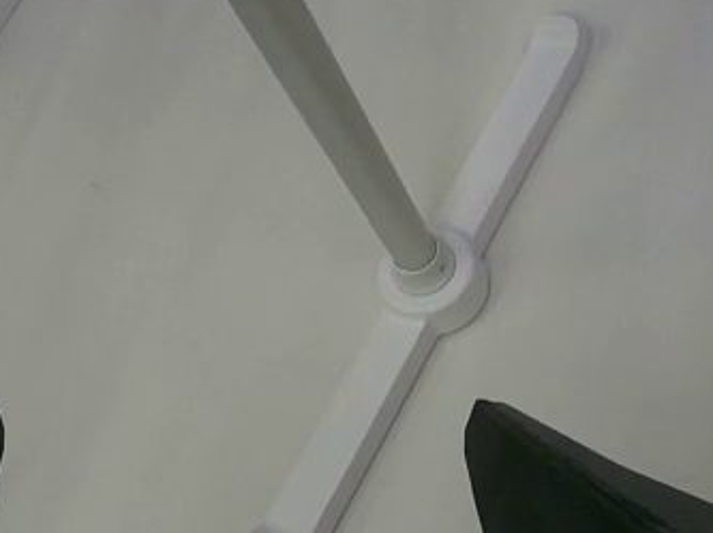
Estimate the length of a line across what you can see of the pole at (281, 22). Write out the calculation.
True size ≈ 2.2 cm
Edges: (253, 40), (306, 7)
Size in pixels = √((306 - 253)² + (40 - 7)²) = 62 px
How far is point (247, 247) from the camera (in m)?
0.560
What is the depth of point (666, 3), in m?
0.507
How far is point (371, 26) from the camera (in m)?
0.600
